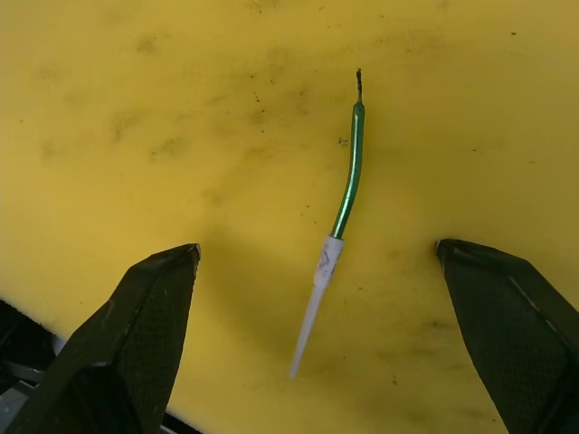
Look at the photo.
Pixel x=113, y=108 further away than pixel x=465, y=63? Return a boolean. true
Judging by depth only, is pixel x=389, y=375 nearer to the viewer than pixel x=525, y=284? Return a boolean. false
From this vantage point, how far off is pixel x=375, y=310? 4.1 inches
Estimate the distance from the camera to pixel x=147, y=316. 2.7 inches
Give the depth of pixel x=493, y=33 relative to the camera. 3.7 inches
